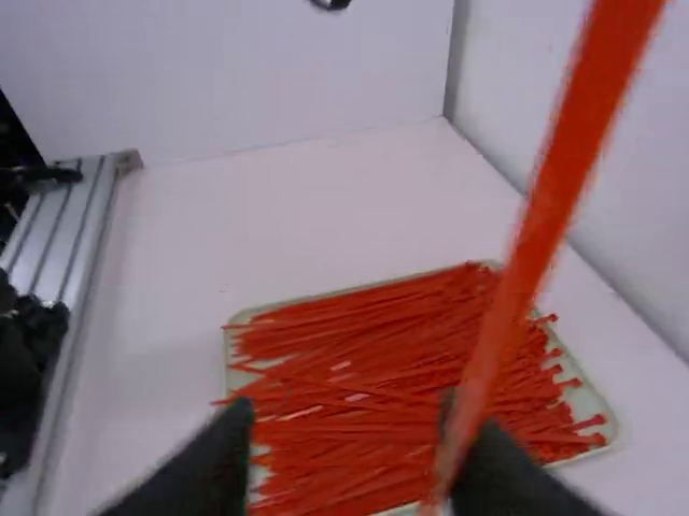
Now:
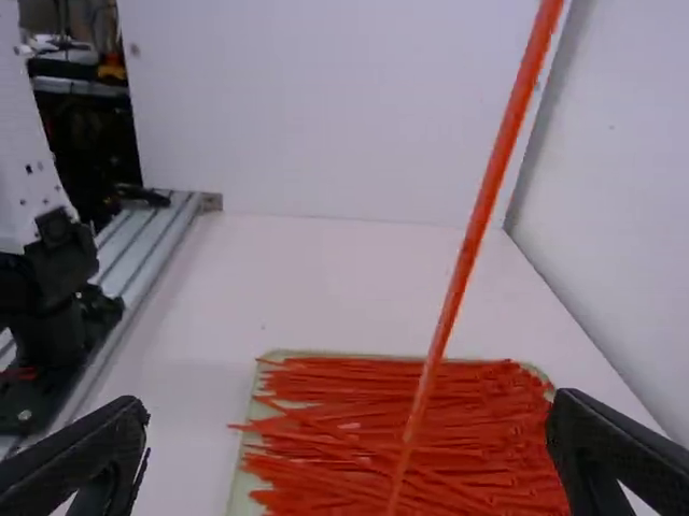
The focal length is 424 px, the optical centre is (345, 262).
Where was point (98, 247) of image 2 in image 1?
[17, 250]
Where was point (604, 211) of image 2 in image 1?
[540, 83]
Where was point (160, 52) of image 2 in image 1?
out of view
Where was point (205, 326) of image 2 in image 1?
[160, 304]
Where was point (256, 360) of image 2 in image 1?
[223, 328]
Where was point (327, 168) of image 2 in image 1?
[243, 94]
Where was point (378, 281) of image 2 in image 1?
[326, 208]
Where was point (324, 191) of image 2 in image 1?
[247, 120]
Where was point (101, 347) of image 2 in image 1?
[58, 362]
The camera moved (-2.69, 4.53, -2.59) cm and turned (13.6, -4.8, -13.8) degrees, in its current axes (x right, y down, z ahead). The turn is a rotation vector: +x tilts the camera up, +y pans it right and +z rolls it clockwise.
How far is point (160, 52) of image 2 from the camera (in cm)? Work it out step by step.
Same point in image 1: out of view, so can't triangulate
Estimated depth: about 73.0 cm
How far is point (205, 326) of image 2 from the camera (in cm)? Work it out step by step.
Same point in image 1: (160, 304)
Lens distortion: small
Without the rotation = (160, 304) rotated by (-13.6, 4.8, 13.8) degrees = (178, 363)
Shift in y = 363 - 326 = 37 px
Pixels from centre = 363 - 262 = 101 px
Depth = (focal length * move down - pixels from centre * move ahead) / shift = (424 * 4.53 - 101 * (-2.59)) / 37 = (1920.72 - (-261.59)) / 37 = 2182.31 / 37 = 59.0 cm
